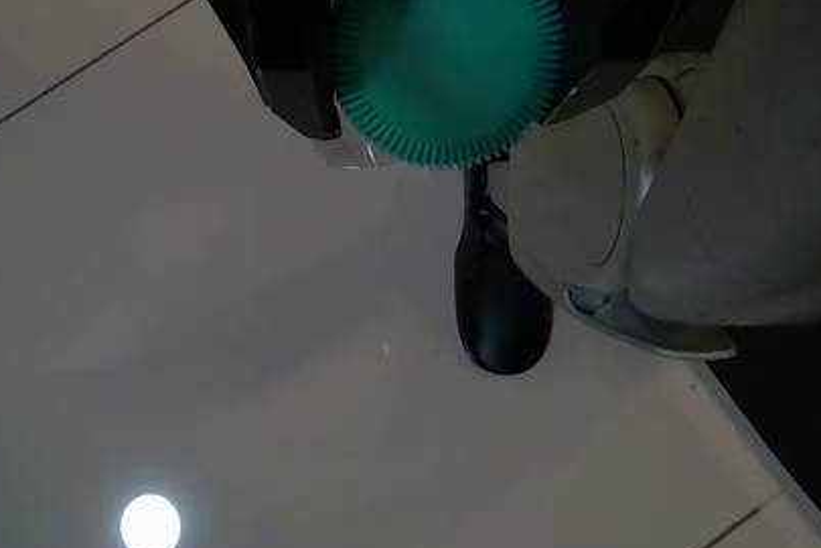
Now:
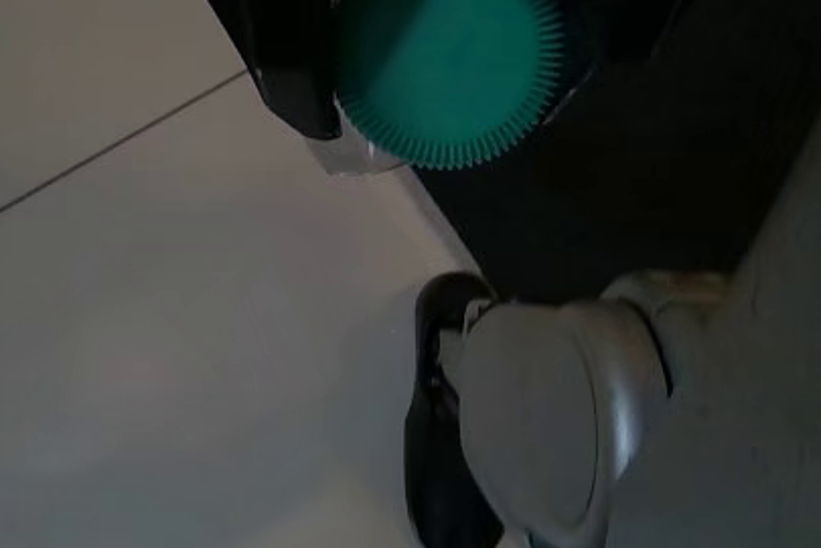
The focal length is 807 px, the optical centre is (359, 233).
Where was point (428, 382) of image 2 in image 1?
[477, 213]
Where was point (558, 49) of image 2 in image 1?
on the gripper
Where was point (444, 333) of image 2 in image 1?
[492, 164]
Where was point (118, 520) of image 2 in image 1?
[199, 353]
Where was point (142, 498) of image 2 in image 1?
[219, 332]
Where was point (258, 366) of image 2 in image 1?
[317, 211]
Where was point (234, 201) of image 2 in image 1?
hidden
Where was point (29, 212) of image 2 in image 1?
[93, 79]
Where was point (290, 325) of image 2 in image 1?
[345, 172]
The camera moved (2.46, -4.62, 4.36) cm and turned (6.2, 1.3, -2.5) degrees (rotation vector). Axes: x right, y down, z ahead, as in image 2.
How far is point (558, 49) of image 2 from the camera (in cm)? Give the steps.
Match in image 1: it moves with the camera, so can't triangulate
Depth ≈ 9.6 cm
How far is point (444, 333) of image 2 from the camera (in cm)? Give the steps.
Match in image 1: (492, 164)
Lens distortion: small
Corrected for the turn = (492, 164) rotated by (-6.2, -1.3, 2.5) degrees = (474, 257)
Disparity in y = 257 − 333 = -76 px
Pixels from centre = 257 − 233 = 24 px
Depth = (focal length × move down − pixels from centre × move ahead) / disparity = (807 × (-4.62) − 24 × 4.36) / (-76) = (-3728.34 − 104.64) / (-76) = -3832.98 / (-76) = 50.4 cm
